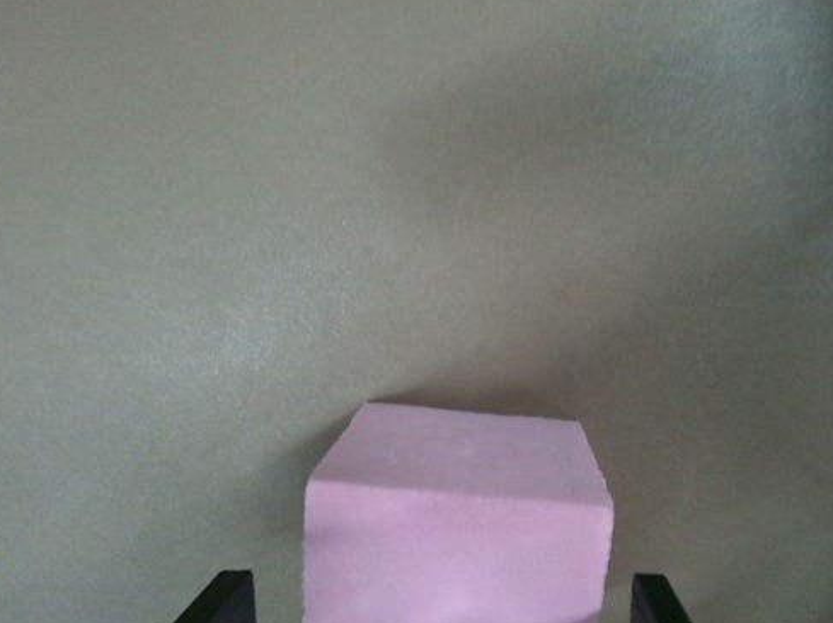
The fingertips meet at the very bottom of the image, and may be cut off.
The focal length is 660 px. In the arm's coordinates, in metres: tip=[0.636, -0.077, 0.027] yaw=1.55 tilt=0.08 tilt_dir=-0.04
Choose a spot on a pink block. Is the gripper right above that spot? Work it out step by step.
Pink block: at (453, 593)
Going straight down, the gripper lands at: (442, 617)
Error right in the picture ≈ 0.005 m
Error up in the picture ≈ 0.020 m
Picture right, in the arm's axes = (cos(yaw), sin(yaw)) = (cos(1.55), sin(1.55)) = (0.021, 1.000)
Picture up, in the arm's axes = (-sin(yaw), cos(yaw)) = (-1.000, 0.021)
Move = error right × picture right + error up × picture up = 0.005 × (0.021, 1.000) + 0.020 × (-1.000, 0.021) = (-0.020, 0.005) m
Goal = tip + move = (0.636, -0.077) + (-0.020, 0.005) = (0.616, -0.072) m
Length of the move = √((-0.020)² + 0.005²) = 0.021 m
Lined up (within 0.02 m)? 0.021 ≥ 0.02, so no
